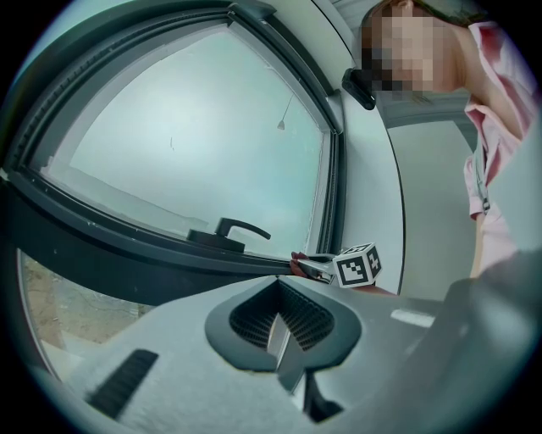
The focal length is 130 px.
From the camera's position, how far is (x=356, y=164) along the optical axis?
1.908ft

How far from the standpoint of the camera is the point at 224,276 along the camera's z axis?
20.6cm

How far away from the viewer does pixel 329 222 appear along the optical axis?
50.6 cm

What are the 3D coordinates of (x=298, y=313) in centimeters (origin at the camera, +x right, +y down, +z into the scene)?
(1.8, 7.3, 8.0)

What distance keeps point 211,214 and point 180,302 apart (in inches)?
8.42

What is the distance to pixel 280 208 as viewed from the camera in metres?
0.409

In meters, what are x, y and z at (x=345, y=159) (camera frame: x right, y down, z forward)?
(0.388, -0.301, 0.613)

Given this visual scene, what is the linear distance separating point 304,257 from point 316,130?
2.216 ft

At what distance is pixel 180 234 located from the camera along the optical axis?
208 mm

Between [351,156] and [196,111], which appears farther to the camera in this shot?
[351,156]

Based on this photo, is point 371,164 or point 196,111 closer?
point 196,111

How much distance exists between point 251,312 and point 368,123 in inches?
40.23

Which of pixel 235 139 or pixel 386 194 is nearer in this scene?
pixel 235 139

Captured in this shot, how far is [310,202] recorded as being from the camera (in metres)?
0.548

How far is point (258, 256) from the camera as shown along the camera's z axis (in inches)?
11.45

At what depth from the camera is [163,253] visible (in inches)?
5.18

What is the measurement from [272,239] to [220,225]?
0.180 meters

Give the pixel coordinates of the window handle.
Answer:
(225, 230)
